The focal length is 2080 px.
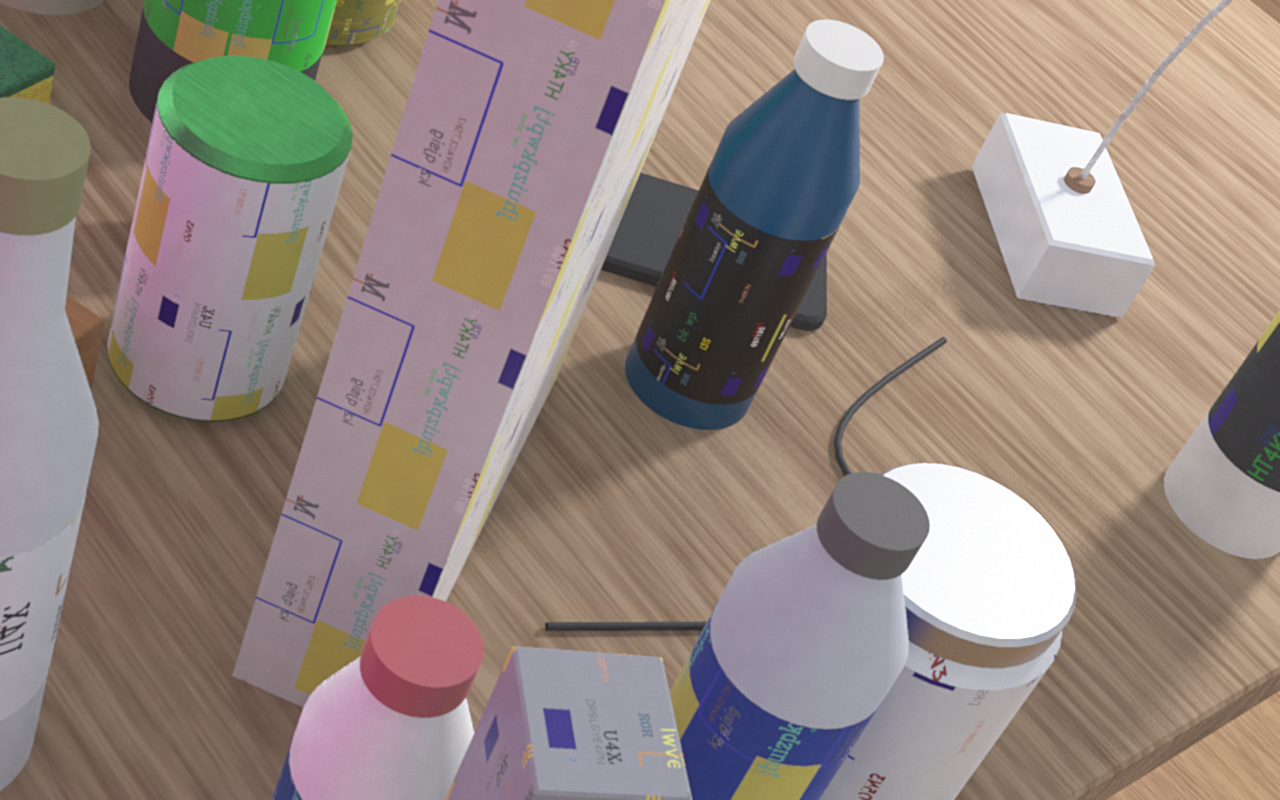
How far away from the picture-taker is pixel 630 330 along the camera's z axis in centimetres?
87.5

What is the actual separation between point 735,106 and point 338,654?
1.477 ft

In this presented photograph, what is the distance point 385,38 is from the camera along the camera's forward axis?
3.181 feet

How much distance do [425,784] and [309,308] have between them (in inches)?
12.40

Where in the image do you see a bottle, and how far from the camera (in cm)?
(756, 235), 77.7 cm

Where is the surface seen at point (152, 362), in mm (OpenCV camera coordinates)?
(-173, -13, 738)

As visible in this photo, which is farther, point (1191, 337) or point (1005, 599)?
point (1191, 337)

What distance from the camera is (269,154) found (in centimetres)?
68.4

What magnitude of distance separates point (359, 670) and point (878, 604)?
15.4 centimetres

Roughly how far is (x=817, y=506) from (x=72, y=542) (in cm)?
34.8

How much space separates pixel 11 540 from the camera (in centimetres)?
53.9

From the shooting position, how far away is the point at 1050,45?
1173 millimetres

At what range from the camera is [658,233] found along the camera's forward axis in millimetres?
915

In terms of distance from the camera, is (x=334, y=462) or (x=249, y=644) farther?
(x=249, y=644)

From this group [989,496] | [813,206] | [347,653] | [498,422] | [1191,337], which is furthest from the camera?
[1191,337]

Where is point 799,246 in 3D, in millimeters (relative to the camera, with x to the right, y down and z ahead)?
(60, -58, 781)

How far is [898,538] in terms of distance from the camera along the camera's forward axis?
589mm

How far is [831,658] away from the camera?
603 millimetres
